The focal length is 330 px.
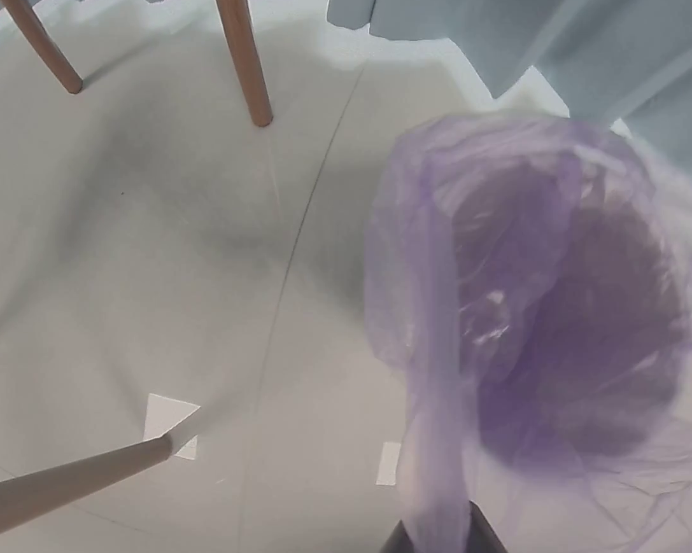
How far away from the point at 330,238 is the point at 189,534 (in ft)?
1.317

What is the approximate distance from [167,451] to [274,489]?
0.128m

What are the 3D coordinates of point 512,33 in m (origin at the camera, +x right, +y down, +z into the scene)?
(0.193, -0.334, 0.354)

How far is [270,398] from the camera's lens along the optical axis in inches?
14.33

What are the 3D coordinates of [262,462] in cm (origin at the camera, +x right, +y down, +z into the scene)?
(-10.6, 20.7, 34.7)

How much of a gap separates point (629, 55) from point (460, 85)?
0.258m

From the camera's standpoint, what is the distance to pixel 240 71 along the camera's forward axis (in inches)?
13.23

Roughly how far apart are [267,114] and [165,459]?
1.372ft

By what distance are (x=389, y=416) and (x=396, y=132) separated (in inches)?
14.83

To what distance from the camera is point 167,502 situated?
13.00 inches

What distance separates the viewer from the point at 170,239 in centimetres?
39.7

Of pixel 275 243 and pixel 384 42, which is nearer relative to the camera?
pixel 275 243

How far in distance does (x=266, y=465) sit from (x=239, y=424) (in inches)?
2.20

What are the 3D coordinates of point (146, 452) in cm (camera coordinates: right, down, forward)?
(-20.6, 16.0, 28.3)

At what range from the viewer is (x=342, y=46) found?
0.475m

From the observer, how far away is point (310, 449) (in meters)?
0.352

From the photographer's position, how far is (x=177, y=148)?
423 millimetres

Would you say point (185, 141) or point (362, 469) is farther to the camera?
point (185, 141)

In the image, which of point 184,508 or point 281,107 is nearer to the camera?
point 184,508

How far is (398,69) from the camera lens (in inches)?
18.62

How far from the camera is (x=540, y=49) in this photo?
347 mm
